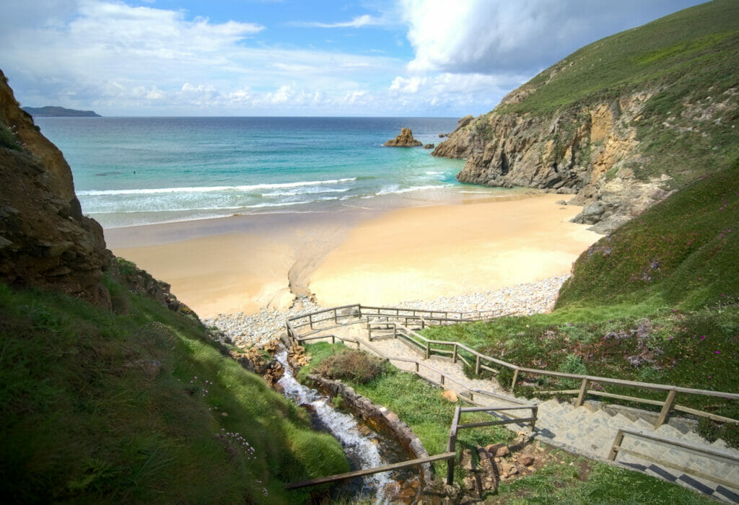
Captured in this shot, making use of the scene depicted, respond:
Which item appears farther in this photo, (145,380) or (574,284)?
(574,284)

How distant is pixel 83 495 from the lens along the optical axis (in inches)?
124

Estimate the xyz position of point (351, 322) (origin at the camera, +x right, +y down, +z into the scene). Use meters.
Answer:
(-0.78, 3.11, 16.14)

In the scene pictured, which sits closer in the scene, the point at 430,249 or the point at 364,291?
the point at 364,291

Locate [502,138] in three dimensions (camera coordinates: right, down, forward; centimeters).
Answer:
(2008, -1714, 5512)

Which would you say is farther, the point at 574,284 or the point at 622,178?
the point at 622,178

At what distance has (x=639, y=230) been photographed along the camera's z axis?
14750mm

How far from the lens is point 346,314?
17.6 metres

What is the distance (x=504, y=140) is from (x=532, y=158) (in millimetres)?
7434

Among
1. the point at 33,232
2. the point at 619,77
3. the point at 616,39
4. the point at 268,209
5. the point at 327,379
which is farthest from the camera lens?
the point at 616,39

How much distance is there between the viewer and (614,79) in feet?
158

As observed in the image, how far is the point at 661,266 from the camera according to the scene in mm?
12344

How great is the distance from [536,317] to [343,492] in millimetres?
9126

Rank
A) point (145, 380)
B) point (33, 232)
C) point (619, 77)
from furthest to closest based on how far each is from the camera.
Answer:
1. point (619, 77)
2. point (33, 232)
3. point (145, 380)

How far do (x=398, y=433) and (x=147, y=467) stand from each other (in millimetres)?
5805

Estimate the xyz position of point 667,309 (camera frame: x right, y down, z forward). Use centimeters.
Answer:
(808, 154, 992)

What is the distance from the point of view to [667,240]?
13.0 m

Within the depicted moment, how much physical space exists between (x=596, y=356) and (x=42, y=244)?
11.8 meters

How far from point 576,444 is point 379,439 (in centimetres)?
415

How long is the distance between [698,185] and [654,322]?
10.1 meters

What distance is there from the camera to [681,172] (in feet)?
87.6

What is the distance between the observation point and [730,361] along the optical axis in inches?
288

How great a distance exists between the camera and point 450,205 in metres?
40.1
